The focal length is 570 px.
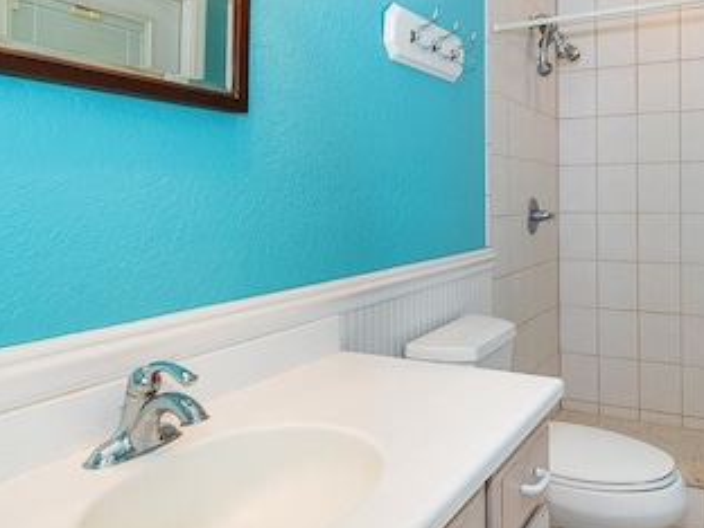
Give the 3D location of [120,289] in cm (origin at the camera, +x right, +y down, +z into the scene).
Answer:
(-35, 3, 95)

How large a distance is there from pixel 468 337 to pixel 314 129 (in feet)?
2.27

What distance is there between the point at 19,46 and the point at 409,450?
2.44ft

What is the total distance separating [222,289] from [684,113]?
91.6 inches

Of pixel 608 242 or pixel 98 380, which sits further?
pixel 608 242

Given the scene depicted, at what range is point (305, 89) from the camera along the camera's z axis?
125 cm

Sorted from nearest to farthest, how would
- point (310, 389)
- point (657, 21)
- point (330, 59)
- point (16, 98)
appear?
point (16, 98), point (310, 389), point (330, 59), point (657, 21)

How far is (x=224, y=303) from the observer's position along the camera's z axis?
1.11 meters

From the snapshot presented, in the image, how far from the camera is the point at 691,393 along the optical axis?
2.53m

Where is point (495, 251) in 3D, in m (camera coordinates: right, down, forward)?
(0.54, -0.05, 2.08)

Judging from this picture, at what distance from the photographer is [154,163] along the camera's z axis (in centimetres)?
99

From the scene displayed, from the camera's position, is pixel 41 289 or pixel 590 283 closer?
pixel 41 289

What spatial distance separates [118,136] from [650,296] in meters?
2.46

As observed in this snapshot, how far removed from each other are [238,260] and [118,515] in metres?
0.48

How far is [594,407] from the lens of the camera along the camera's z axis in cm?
276

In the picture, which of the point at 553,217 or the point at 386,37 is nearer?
the point at 386,37

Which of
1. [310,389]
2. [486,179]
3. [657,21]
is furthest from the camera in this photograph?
[657,21]

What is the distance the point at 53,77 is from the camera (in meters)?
0.83

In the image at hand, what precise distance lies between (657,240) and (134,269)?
2391 mm

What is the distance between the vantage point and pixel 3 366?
0.81 meters

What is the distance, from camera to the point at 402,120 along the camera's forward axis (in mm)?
1553

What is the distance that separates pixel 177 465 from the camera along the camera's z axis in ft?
2.80

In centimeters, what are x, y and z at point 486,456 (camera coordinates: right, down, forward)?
(18, 25, 77)
